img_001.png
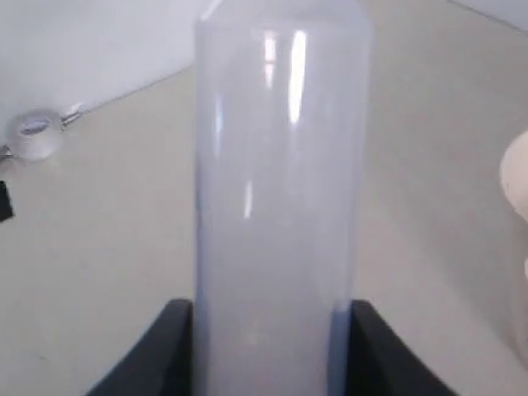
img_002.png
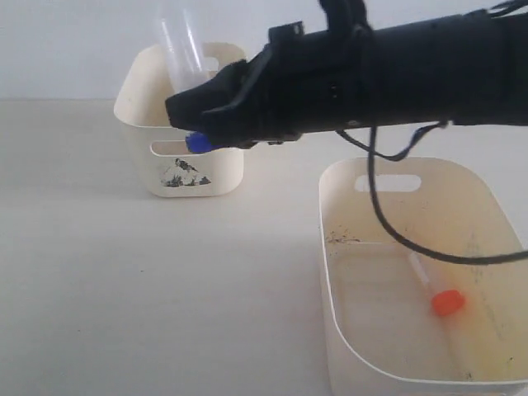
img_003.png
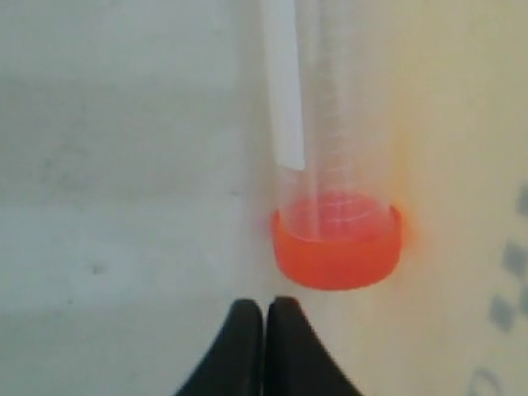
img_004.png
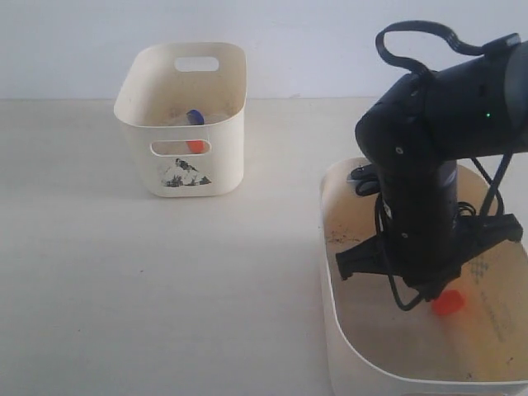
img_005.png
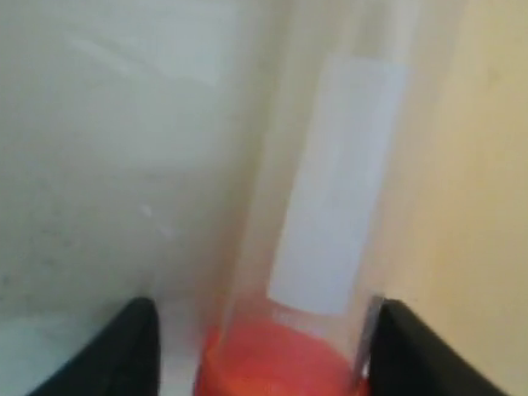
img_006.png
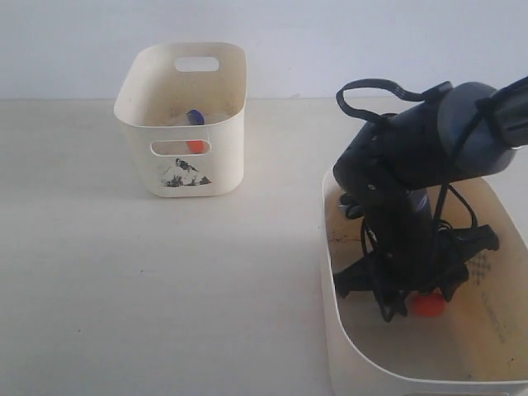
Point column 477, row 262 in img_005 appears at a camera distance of 12.1 centimeters.
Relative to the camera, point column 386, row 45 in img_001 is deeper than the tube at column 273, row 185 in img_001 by 66.7 centimeters.
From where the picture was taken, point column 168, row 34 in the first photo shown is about 77.5 centimeters away.
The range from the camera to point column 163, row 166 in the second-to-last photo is 11.1 centimeters.
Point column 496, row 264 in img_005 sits 11.7 centimeters from the camera.
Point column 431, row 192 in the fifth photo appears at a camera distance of 12.4 centimeters.
